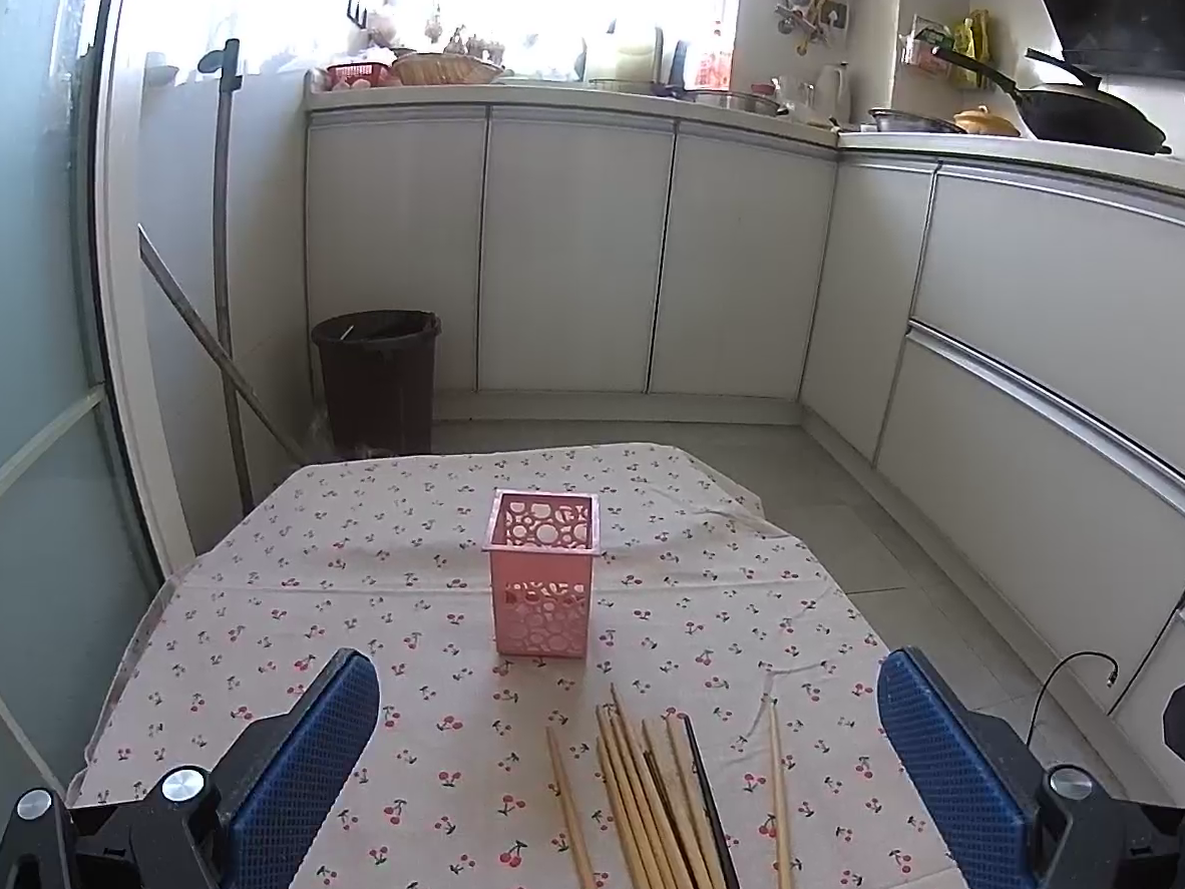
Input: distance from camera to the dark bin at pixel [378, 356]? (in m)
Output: Estimated at 1.035 m.
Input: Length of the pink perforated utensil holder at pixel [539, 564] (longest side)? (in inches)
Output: About 4.8 in, I think.
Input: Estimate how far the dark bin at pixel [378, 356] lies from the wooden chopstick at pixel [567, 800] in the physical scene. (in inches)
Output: Approximately 36.1 in.
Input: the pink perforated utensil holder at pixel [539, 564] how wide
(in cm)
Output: Maybe 6.8 cm.
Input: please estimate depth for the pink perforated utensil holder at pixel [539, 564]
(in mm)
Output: 409 mm or so.
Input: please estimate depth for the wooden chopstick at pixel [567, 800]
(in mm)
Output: Somewhere near 335 mm.
